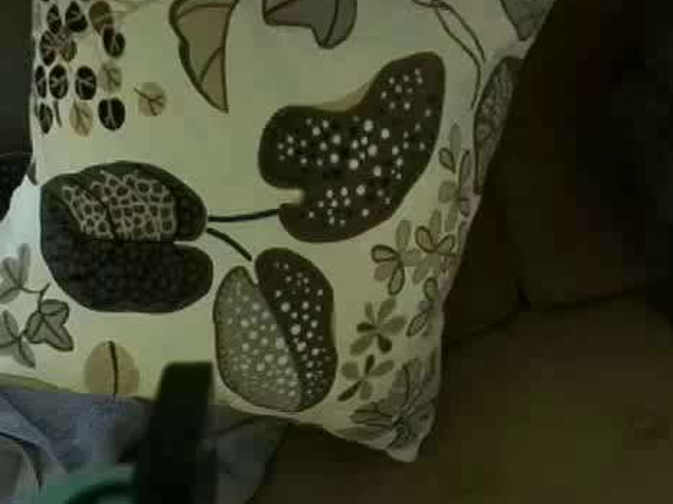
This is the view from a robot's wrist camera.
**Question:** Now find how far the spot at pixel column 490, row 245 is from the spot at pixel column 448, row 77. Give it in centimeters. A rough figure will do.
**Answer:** 26 centimeters

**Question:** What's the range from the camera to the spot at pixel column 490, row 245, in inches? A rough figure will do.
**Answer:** 38 inches

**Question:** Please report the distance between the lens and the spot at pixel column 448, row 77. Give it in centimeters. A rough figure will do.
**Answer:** 76 centimeters

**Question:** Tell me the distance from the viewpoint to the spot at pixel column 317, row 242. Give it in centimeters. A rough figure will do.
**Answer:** 73 centimeters

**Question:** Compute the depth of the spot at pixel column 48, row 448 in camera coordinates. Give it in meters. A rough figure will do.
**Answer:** 0.91 meters

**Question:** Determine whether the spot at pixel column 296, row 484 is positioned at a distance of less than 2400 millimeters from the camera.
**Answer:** yep

